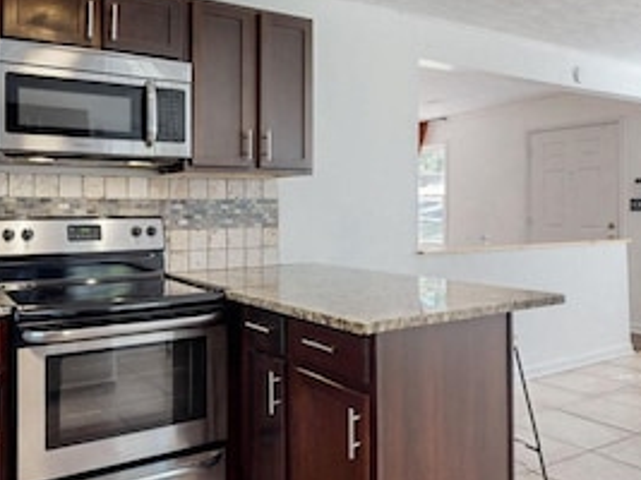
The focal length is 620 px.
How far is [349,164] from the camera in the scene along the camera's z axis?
3521 mm

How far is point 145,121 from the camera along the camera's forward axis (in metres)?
2.35

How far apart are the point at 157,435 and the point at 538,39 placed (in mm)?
3779

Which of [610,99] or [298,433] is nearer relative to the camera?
[298,433]

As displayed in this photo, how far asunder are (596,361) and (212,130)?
381cm

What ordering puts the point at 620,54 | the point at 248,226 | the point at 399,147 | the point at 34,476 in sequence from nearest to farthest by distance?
the point at 34,476
the point at 248,226
the point at 399,147
the point at 620,54

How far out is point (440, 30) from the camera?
3.98 m

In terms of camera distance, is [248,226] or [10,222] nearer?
[10,222]

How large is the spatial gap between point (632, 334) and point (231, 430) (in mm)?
5022

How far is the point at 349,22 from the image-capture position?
350 centimetres

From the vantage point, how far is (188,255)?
9.48 feet

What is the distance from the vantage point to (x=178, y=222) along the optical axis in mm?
2850

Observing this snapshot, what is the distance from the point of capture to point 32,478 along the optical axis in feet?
6.24

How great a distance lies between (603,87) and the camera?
521 centimetres

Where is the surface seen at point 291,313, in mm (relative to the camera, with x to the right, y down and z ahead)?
(-108, 230, 2010)

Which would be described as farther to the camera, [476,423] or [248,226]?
[248,226]

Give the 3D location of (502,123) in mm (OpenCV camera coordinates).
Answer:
(1893, -1278, 7084)

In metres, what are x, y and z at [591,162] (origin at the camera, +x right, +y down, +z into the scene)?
(2.54, -0.78, 6.52)

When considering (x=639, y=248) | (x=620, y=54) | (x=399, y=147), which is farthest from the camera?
(x=639, y=248)

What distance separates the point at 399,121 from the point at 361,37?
1.76ft

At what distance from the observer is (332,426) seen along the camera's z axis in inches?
77.7

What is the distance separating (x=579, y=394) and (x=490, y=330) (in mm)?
2514

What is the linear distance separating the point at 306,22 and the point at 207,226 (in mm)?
1070
